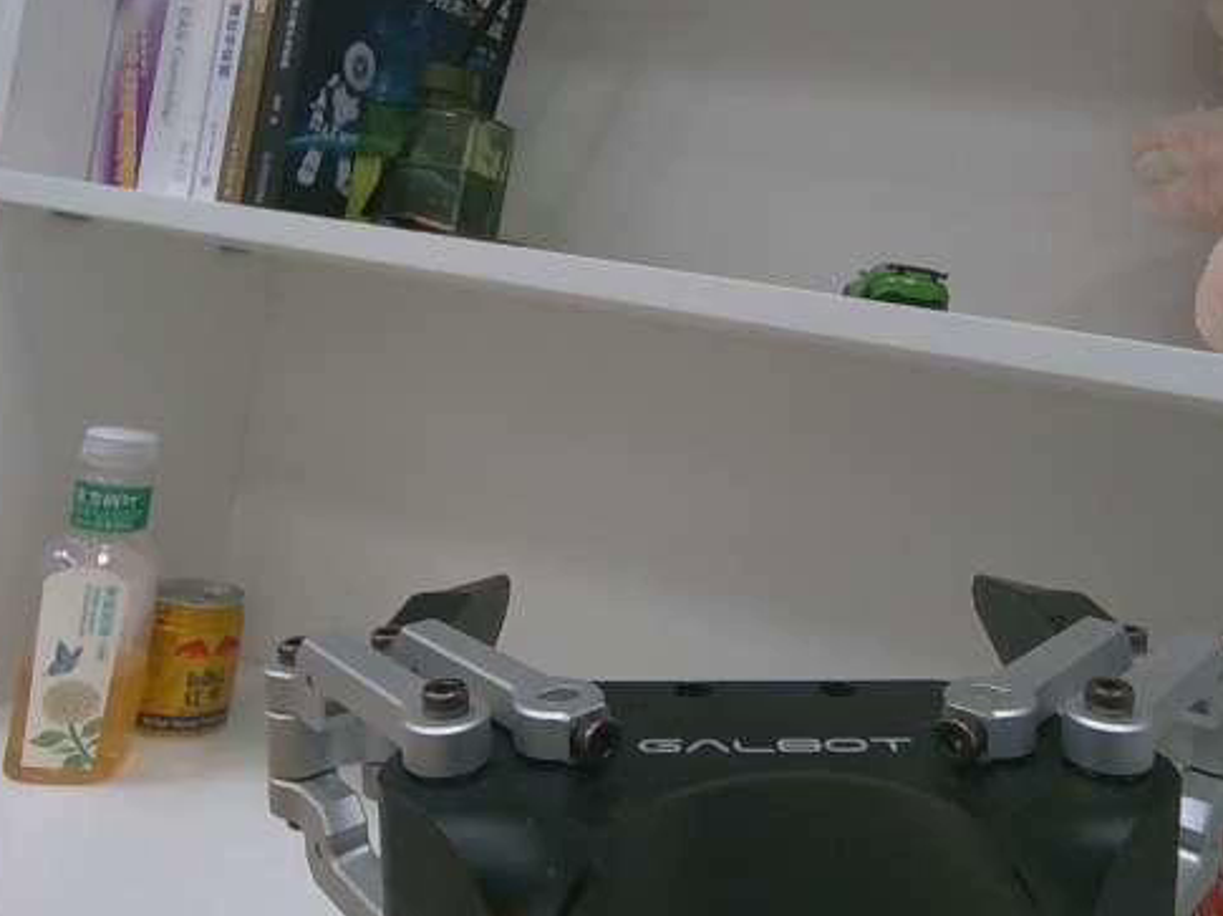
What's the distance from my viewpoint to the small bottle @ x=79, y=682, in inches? 22.2
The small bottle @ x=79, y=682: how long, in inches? 8.0
